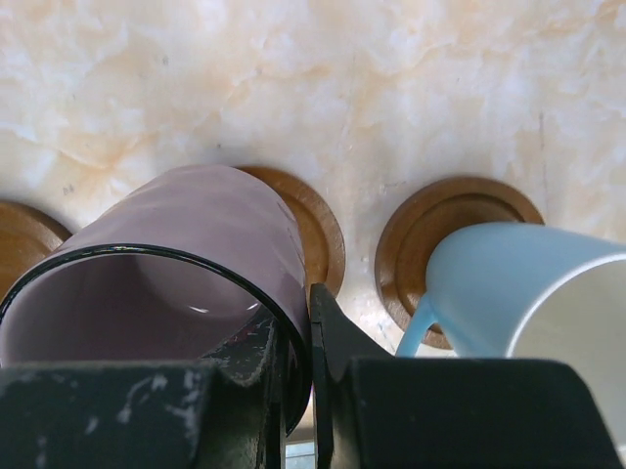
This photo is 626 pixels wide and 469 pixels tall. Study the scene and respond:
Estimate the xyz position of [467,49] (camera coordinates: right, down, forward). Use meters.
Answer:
(0.087, -0.107, 0.215)

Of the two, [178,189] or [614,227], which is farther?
[614,227]

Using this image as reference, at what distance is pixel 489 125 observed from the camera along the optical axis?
0.743 ft

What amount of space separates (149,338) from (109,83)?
139 millimetres

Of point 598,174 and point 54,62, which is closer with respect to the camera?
point 54,62

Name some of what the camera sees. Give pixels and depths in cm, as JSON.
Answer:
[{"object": "purplish-grey cup", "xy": [186, 234], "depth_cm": 9.9}, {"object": "light blue cup", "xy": [518, 284], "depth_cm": 14.0}]

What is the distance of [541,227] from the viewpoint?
7.09 inches

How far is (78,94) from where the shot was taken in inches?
7.92

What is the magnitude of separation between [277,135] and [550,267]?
149 mm

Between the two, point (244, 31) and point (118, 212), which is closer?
point (118, 212)

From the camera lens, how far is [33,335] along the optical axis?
0.362ft

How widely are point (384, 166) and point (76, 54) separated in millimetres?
176

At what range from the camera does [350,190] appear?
227mm

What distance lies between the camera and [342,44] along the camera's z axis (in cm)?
20.8

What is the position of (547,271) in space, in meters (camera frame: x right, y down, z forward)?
(0.083, 0.012, 0.135)

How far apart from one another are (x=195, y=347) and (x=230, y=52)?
0.498 feet

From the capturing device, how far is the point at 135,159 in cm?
21.1

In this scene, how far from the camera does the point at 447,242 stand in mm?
217
